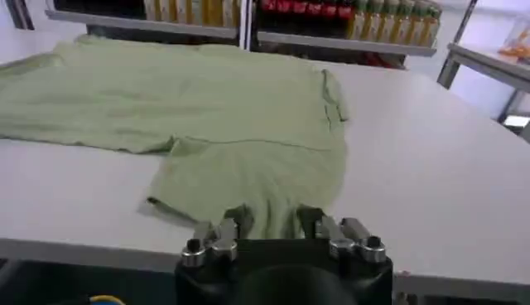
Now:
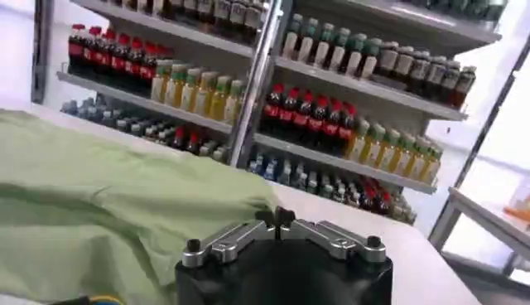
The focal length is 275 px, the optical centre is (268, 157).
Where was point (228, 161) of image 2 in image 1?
hidden
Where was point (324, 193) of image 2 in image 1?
hidden
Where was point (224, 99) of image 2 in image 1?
[220, 3]
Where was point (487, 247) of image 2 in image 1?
[484, 97]
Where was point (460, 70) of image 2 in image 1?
out of view
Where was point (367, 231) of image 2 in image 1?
[383, 79]
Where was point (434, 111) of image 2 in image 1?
out of view
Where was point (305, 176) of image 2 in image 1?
hidden
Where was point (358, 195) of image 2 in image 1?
hidden
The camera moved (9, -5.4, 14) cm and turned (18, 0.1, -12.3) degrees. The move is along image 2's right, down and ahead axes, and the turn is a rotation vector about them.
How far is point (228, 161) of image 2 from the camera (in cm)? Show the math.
Same point in image 1: hidden, so can't triangulate
Depth: about 122.5 cm
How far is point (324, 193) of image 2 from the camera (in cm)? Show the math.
Same point in image 1: hidden, so can't triangulate
Depth: about 130.8 cm
